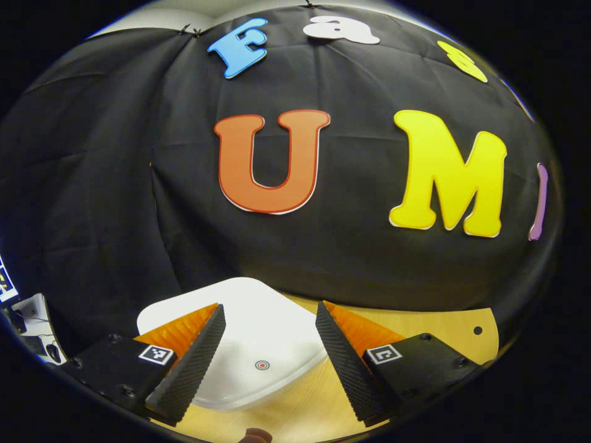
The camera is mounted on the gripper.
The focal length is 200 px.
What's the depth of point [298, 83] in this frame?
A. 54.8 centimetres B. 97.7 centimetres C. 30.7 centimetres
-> C.
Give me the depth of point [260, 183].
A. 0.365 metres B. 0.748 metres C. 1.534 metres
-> A.
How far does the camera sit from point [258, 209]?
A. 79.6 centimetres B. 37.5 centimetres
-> B.
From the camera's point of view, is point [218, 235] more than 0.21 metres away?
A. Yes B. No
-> A.
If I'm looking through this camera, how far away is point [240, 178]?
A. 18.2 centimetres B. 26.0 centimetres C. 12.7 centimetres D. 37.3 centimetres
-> D.
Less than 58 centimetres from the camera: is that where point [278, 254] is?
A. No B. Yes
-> B.
